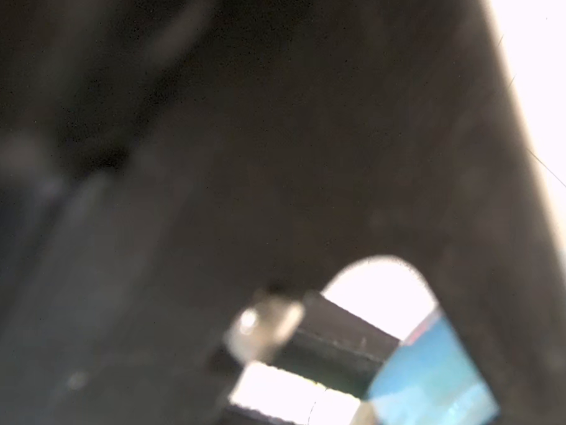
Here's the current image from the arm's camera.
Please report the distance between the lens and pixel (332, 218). 3.0 centimeters
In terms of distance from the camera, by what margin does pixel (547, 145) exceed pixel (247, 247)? 41.5 centimeters
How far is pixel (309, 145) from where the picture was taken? 2.8 centimeters
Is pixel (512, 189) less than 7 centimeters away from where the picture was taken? yes
